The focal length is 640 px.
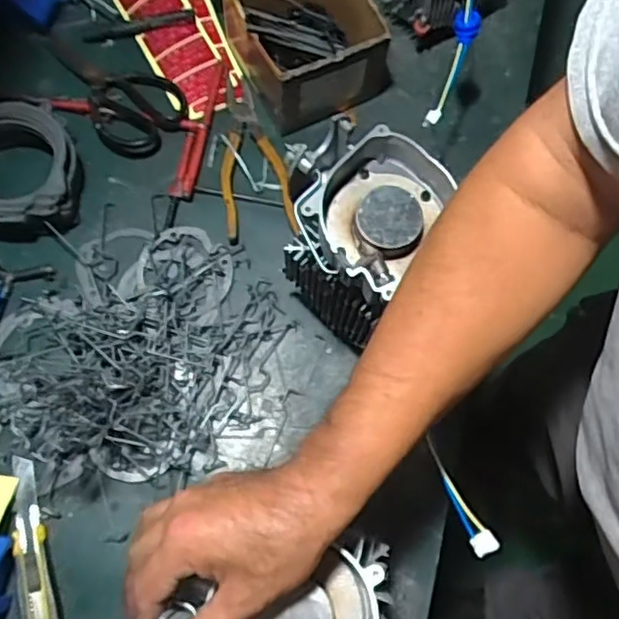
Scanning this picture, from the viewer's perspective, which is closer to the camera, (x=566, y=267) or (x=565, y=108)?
(x=565, y=108)

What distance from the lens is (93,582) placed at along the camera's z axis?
0.591 m

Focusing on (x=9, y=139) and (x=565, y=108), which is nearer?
(x=565, y=108)

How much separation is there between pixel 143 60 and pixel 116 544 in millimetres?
542

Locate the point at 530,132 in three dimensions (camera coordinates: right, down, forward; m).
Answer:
(0.113, -0.090, 0.325)

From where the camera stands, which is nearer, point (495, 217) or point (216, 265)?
point (495, 217)

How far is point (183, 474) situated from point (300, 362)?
159mm

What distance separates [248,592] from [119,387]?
29.9 cm

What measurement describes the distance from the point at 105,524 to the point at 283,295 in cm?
28.5

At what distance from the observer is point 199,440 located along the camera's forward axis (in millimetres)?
625

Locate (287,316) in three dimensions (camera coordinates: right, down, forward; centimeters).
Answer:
(-2.3, 0.7, 67.5)

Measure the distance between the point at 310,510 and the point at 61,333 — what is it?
357 millimetres

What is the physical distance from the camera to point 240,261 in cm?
68.9

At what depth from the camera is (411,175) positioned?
0.527 meters

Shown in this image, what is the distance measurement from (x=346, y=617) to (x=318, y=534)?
10.5 cm

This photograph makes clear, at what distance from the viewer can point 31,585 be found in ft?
1.892

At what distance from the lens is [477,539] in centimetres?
48.0

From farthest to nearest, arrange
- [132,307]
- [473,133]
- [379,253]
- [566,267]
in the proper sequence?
1. [473,133]
2. [132,307]
3. [379,253]
4. [566,267]

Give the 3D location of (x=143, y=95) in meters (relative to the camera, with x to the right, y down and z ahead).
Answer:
(-0.193, -0.248, 0.741)

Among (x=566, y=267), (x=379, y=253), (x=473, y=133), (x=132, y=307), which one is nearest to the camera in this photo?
(x=566, y=267)

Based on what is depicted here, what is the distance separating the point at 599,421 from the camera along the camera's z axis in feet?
1.183

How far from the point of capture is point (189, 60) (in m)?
0.758

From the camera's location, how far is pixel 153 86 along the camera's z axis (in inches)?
29.37
